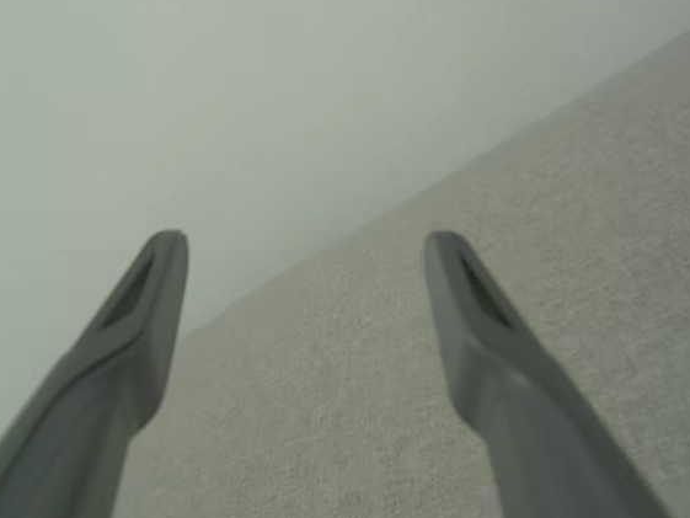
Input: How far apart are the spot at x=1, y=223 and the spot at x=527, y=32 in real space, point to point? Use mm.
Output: Around 661 mm.
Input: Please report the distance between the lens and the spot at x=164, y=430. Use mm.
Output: Around 444 mm.
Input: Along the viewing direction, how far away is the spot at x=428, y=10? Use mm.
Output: Around 563 mm.
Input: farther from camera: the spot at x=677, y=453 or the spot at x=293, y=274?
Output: The spot at x=293, y=274.
